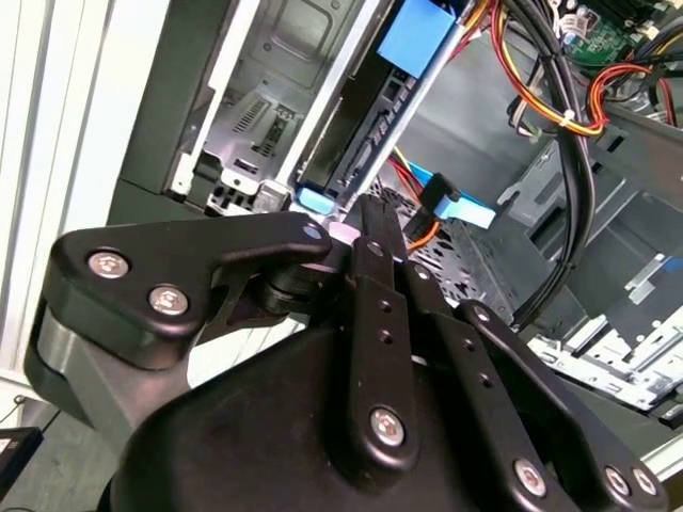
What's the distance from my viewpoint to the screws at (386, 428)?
It's about 2.5 in away.
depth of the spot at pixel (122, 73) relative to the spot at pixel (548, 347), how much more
3.4 in farther.
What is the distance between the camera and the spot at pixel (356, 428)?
Roughly 2.4 in from the viewpoint.
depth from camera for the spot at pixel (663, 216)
Estimated at 8.7 in.
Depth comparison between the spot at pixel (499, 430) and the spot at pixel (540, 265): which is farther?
I think the spot at pixel (540, 265).
